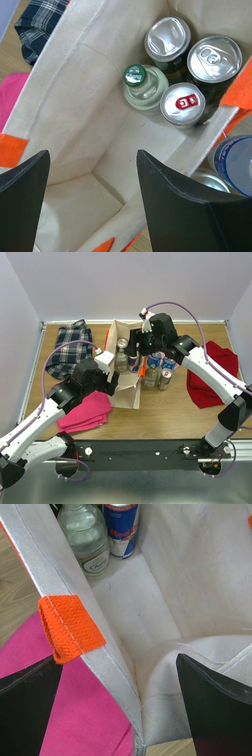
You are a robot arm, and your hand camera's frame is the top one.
The side of the gripper that the Red Bull can at [182, 103] is on is the right.
Measured along the approach axis, the fingertips are short of the Red Bull can at [182, 103] by 10cm.
